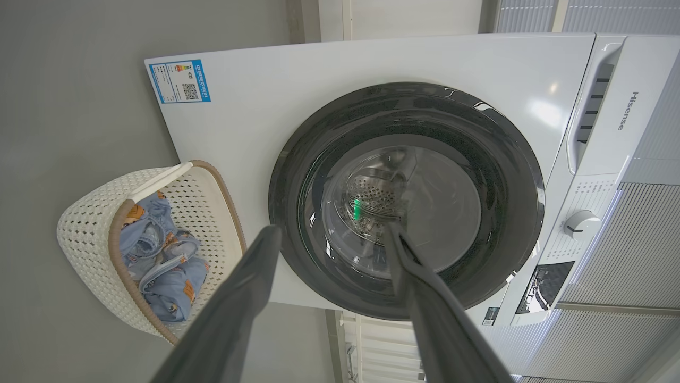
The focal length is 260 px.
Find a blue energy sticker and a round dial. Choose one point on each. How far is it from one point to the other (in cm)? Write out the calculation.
Blue energy sticker: at (180, 83), depth ≈ 43.4 cm
Round dial: at (584, 224), depth ≈ 41.0 cm
Difference across the image ≈ 70.5 cm
Depth difference = 43.4 - 41.0 = 2.4 cm
Distance = √(difference across the image² + depth difference²) = √(70.5² + 2.4²) = 70.5 cm
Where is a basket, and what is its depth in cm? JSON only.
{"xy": [189, 182], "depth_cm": 47.3}
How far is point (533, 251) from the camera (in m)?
0.460
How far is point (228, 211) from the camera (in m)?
0.515
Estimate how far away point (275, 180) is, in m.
0.450
